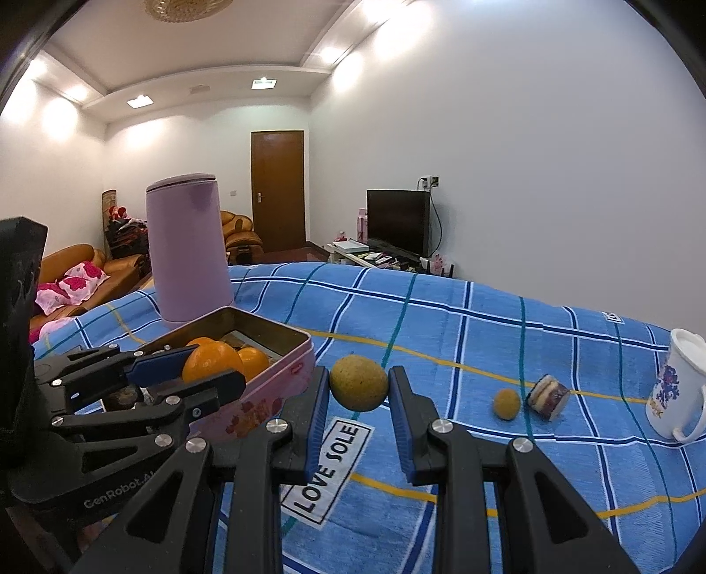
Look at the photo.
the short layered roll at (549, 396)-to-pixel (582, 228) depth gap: 65 cm
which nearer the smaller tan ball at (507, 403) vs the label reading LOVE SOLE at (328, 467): the label reading LOVE SOLE
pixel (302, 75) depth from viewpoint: 274 cm
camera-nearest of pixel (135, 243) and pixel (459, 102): pixel (459, 102)
